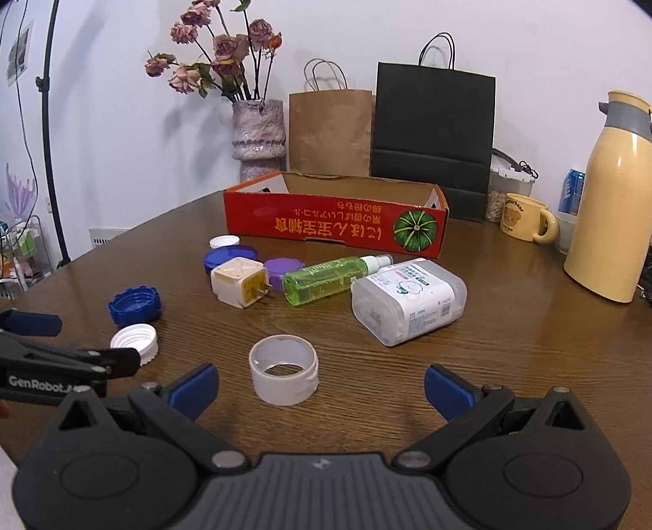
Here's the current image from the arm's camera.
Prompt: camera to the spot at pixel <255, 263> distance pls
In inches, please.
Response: 12.1 in

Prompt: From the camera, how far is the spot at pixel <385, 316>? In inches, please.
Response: 9.5 in

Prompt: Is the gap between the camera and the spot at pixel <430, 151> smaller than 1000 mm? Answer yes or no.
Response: Yes

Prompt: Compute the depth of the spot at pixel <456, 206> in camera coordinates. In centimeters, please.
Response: 63.3 cm

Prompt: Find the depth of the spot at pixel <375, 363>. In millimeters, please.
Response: 227 mm

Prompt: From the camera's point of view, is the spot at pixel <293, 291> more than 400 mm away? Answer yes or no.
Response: No

